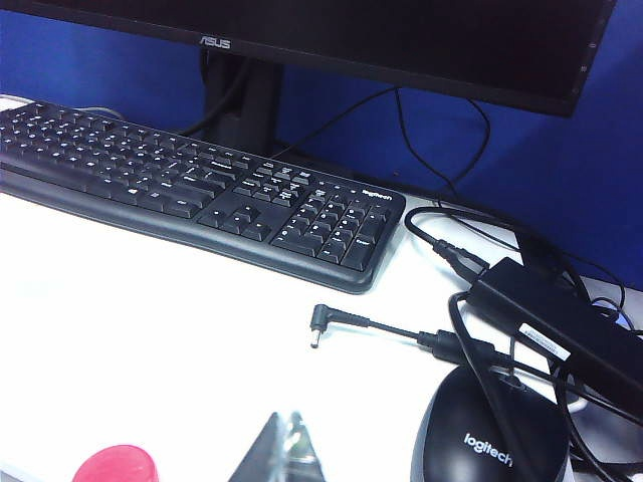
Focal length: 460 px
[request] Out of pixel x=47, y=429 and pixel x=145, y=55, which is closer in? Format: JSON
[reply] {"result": "pixel x=47, y=429"}
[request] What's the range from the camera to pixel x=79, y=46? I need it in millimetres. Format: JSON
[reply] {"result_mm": 588}
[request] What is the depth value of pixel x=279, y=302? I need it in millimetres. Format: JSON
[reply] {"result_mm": 314}
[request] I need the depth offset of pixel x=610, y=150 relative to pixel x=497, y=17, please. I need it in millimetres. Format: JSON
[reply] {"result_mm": 156}
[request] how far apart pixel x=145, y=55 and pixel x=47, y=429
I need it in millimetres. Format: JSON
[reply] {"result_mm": 490}
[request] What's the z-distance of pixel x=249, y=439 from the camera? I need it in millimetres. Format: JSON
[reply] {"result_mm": 219}
